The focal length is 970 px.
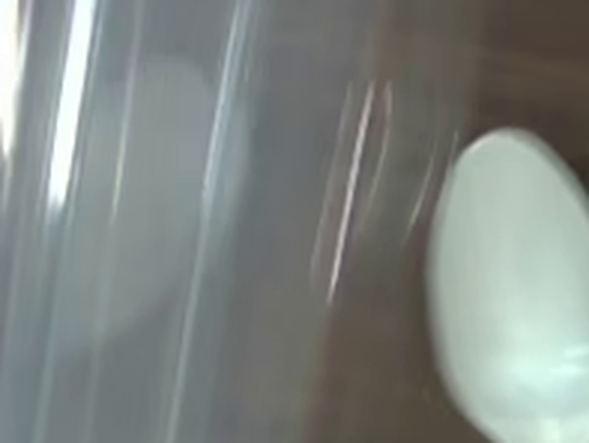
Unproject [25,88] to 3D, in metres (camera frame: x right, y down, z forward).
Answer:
(-0.055, -0.027, 0.220)

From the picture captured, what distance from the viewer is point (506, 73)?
0.627 feet

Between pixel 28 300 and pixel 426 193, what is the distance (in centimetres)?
9.0

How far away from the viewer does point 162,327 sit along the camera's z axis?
0.700 feet

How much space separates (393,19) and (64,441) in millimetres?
116

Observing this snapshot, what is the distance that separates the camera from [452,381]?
0.191 metres

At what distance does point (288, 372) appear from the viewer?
0.676 ft

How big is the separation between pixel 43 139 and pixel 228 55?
4.4 cm

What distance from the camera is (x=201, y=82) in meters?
0.209

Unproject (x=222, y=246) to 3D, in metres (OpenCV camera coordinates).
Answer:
(-0.014, 0.006, 0.209)

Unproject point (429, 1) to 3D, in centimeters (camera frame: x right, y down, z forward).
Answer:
(2.7, -4.3, 19.5)

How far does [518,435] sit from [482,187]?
1.95 inches

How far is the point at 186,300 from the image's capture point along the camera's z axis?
0.212 meters

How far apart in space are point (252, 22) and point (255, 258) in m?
0.048

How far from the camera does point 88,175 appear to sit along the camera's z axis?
0.711 feet

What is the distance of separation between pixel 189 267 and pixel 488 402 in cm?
6.9

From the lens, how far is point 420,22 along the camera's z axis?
7.70 inches

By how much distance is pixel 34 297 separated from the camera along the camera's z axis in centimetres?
22.1
